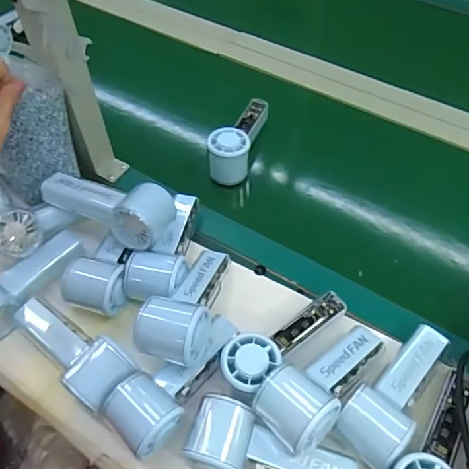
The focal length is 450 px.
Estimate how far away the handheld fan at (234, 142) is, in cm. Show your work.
Edge pixels: (252, 98), (222, 185)
True size ≈ 13.3 cm
Apparent size = √((252 − 222)² + (185 − 98)²) = 92 px
Distance from the camera = focal length × true size ÷ apparent size = 450 × 13.3 ÷ 92 = 65.1 cm
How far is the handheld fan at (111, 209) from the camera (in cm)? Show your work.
Edge pixels: (52, 175), (163, 237)
True size ≈ 15.0 cm
Apparent size = √((163 − 52)² + (237 − 175)²) = 127 px
Distance from the camera = focal length × true size ÷ apparent size = 450 × 15.0 ÷ 127 = 53.1 cm
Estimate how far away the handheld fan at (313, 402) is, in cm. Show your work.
Edge pixels: (366, 329), (273, 433)
True size ≈ 13.4 cm
Apparent size = √((366 − 273)² + (433 − 329)²) = 140 px
Distance from the camera = focal length × true size ÷ apparent size = 450 × 13.4 ÷ 140 = 43.1 cm
